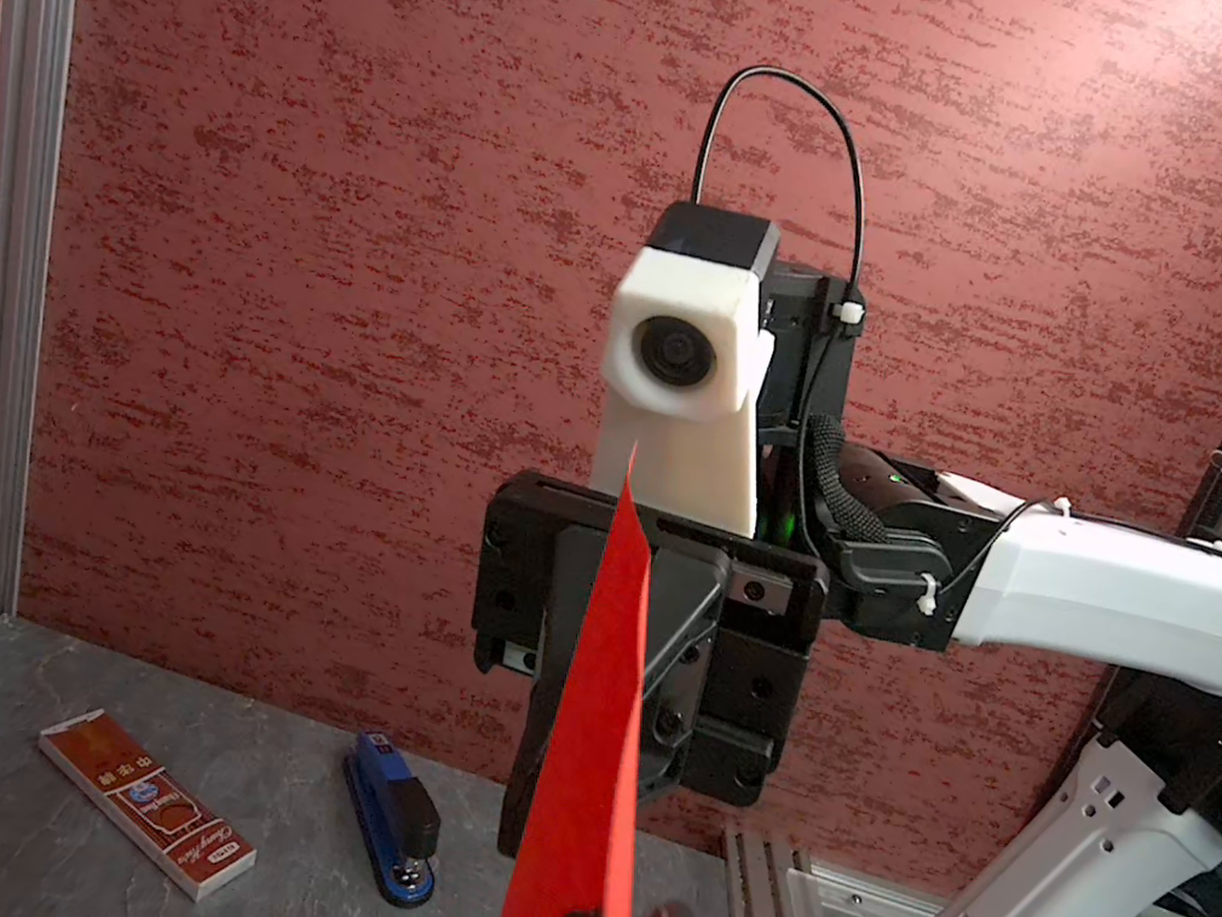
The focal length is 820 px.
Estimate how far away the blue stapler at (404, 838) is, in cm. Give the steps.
Physical span ≈ 13.6 cm
Endpoints: (372, 734), (424, 901)
Apparent span = √((424 - 372)² + (901 - 734)²) = 175 px
Depth = focal length × physical span / apparent span = 820 × 13.6 / 175 = 63.7 cm
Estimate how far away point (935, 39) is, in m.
0.622
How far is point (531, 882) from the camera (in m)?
0.093
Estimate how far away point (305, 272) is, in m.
0.684
